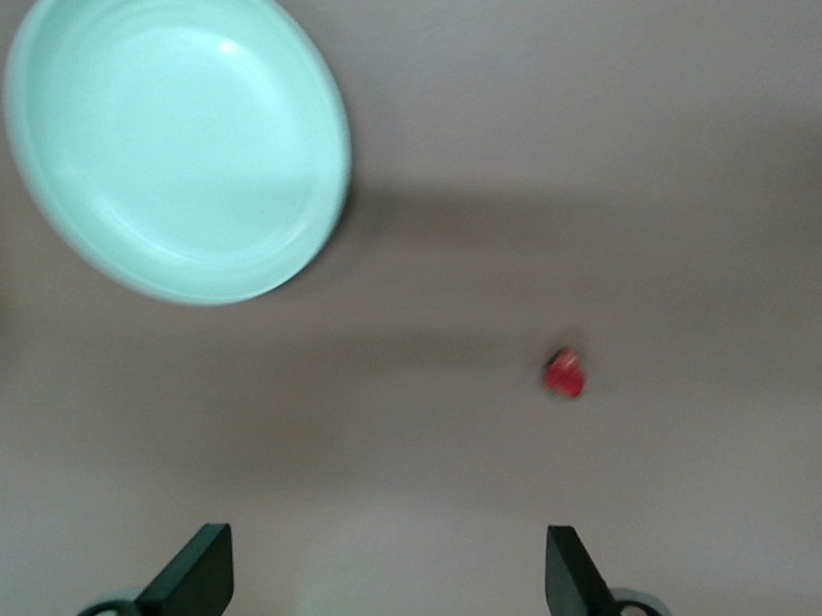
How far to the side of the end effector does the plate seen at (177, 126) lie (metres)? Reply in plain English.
The lateral move that lines the hand up with the plate seen at (177, 126) is 0.14 metres left.

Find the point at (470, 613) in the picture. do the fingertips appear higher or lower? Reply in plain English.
The fingertips are higher in the picture.

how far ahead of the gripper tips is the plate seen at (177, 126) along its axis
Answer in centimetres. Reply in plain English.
To be level with the plate seen at (177, 126), the gripper must still advance 18 centimetres.

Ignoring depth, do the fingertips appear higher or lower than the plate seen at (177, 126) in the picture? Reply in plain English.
In the picture, the fingertips appear lower than the plate seen at (177, 126).

